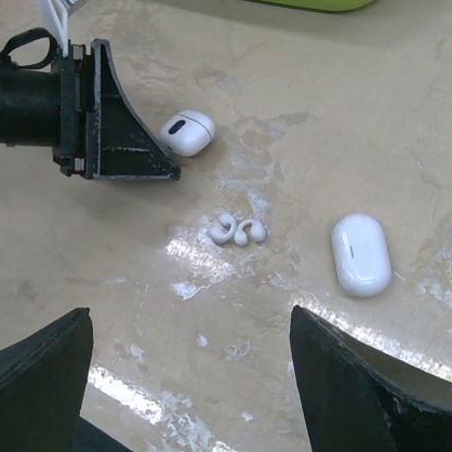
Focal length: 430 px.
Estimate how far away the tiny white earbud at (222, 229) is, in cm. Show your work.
Real size ≈ 2.7 cm
Opposite edges: (212, 240), (233, 219)
Apparent size = √((233 − 212)² + (240 − 219)²) = 30 px
Depth = focal length × real size ÷ apparent size = 430 × 2.7 ÷ 30 = 38.7 cm
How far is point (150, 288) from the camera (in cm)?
38.6
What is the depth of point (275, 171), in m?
0.39
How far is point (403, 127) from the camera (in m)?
0.37
